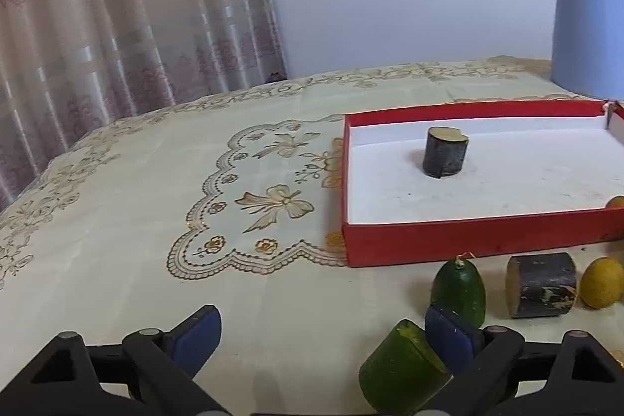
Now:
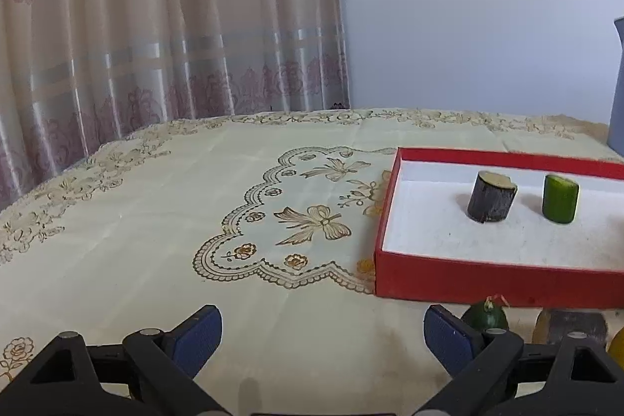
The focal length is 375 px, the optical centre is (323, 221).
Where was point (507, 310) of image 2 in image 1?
[475, 261]
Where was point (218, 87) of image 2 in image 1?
[154, 78]
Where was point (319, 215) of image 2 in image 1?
[280, 194]
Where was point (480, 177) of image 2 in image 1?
[431, 134]
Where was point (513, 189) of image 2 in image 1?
[464, 141]
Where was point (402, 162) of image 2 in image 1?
[351, 129]
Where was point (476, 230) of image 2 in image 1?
[434, 186]
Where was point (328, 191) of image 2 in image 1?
[284, 168]
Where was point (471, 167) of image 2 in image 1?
[420, 124]
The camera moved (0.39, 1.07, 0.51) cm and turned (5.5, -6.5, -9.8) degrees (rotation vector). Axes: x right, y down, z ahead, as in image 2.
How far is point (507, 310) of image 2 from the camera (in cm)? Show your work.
Match in image 1: (475, 261)
Lens distortion: too large to triangulate
Depth by eye ~ 20.2 cm
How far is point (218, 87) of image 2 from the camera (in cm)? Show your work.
Match in image 1: (154, 78)
Lens distortion: too large to triangulate
Depth by eye ~ 97.8 cm
